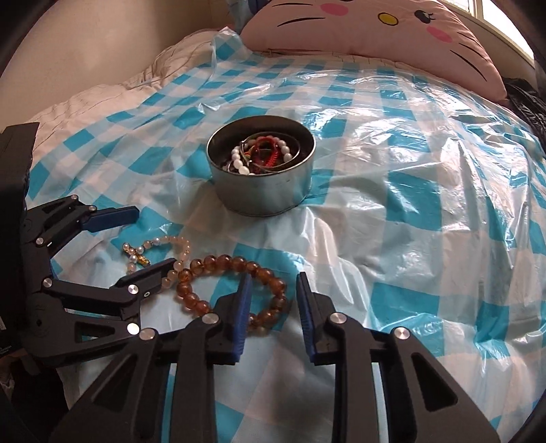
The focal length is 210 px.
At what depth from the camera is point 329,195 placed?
18.3cm

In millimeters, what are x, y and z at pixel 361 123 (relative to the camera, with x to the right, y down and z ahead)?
(118, -143, 242)

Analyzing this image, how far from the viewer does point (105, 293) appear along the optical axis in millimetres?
90

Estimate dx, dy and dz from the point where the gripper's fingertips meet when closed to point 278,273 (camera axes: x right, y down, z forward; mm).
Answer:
(2, -6, 10)

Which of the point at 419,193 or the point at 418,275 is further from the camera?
the point at 419,193

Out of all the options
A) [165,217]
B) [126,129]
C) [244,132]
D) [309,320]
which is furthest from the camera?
[126,129]

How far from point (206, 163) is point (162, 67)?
0.65 m

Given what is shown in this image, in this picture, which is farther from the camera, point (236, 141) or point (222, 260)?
point (236, 141)

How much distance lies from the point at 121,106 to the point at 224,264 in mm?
469

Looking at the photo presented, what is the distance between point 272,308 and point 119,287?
0.10m

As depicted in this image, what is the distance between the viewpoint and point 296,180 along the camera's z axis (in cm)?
16.2

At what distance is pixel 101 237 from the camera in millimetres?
167

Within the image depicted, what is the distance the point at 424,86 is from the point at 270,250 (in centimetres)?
64.2

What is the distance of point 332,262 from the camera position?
0.472 ft

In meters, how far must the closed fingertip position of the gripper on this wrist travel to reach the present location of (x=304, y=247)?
0.04

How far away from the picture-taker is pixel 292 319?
0.385 ft

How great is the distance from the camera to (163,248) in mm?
162

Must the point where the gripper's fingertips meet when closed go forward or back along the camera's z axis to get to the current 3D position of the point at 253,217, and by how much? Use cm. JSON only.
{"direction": "forward", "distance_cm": 5.1}

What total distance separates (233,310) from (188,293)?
0.07m

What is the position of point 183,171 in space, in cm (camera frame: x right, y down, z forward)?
(-10.3, -6.4, 21.6)

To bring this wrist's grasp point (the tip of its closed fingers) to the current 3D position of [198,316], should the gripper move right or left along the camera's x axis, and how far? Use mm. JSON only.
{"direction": "left", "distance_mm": 52}

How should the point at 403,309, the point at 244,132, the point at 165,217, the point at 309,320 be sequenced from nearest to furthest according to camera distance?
the point at 309,320 < the point at 403,309 < the point at 165,217 < the point at 244,132

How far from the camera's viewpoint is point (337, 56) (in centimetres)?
54.6

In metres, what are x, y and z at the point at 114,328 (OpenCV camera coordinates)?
(-0.080, 0.050, 0.073)

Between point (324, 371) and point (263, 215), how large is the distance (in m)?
0.13

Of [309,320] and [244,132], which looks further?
[244,132]

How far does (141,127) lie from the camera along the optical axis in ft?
0.89
